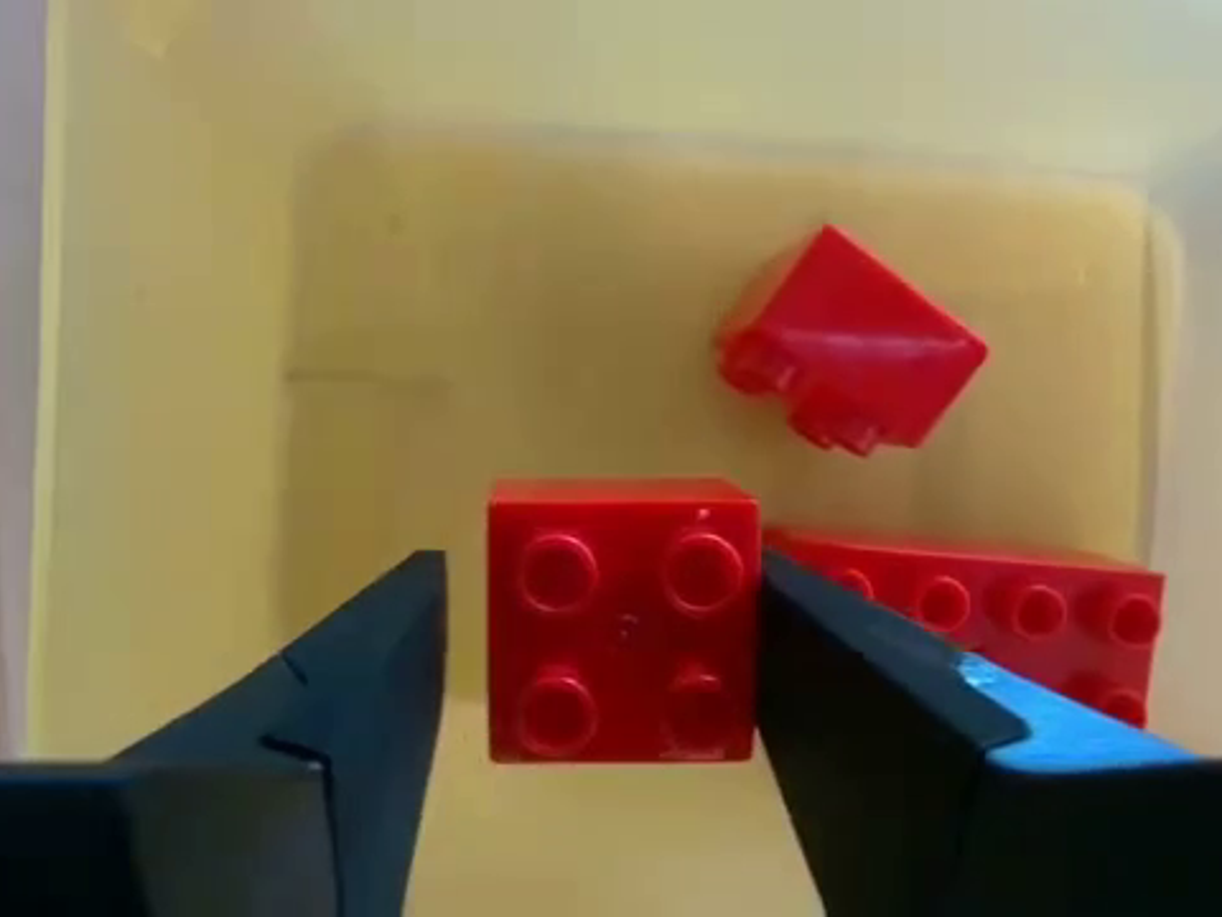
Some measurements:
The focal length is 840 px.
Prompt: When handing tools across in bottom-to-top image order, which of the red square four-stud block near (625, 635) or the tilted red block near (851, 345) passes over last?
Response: the tilted red block

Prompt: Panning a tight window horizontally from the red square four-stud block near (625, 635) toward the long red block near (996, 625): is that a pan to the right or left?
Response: right

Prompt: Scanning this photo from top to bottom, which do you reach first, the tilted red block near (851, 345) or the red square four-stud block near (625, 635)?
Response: the tilted red block

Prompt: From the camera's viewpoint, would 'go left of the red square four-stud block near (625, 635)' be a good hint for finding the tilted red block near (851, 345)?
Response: no

